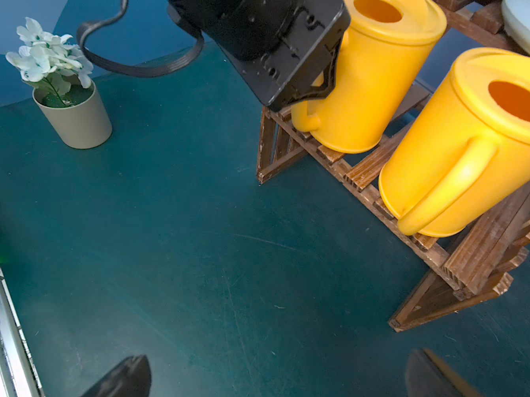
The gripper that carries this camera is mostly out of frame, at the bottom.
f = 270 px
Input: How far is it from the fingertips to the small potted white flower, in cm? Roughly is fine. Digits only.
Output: 44
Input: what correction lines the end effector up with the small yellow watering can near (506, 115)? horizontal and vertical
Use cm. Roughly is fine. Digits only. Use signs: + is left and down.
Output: -15, -7
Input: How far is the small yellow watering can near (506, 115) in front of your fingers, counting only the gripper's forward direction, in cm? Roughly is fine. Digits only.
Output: 12
